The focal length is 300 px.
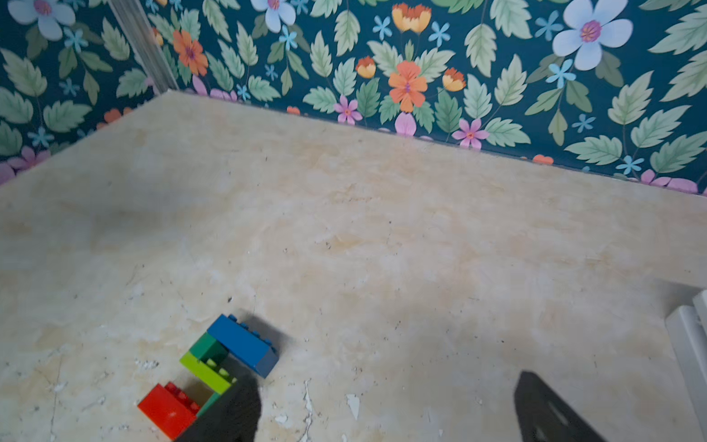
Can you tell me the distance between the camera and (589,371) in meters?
0.273

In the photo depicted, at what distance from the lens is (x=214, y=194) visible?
486mm

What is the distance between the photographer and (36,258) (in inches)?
16.98

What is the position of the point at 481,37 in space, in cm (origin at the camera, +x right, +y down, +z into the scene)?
(19.0, -25.2, 42.9)

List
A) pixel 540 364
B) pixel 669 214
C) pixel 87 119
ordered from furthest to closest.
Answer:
pixel 87 119
pixel 669 214
pixel 540 364

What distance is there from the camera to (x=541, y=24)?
38.7 centimetres

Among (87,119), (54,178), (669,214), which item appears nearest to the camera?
(669,214)

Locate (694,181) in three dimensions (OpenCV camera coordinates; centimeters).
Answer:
(50.6, -5.4, 40.6)

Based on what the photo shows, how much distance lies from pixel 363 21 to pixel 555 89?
0.312 metres

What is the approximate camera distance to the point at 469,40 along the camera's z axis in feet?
1.437

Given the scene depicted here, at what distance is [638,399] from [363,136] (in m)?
0.490

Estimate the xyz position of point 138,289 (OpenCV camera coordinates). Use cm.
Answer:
(-25.0, 7.5, 38.3)

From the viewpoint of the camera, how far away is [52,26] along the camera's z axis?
59.2cm

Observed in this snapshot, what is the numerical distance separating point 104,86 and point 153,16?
0.172 meters

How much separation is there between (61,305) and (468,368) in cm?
45.4

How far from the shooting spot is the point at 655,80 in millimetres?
361

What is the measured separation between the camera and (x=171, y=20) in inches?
26.05

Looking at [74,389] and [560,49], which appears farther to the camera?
[560,49]

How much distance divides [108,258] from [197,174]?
0.549 ft

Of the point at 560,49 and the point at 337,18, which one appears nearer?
the point at 560,49

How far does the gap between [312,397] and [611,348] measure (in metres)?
0.295

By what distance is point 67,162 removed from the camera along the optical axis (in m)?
0.582

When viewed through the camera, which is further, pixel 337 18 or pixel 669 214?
pixel 337 18
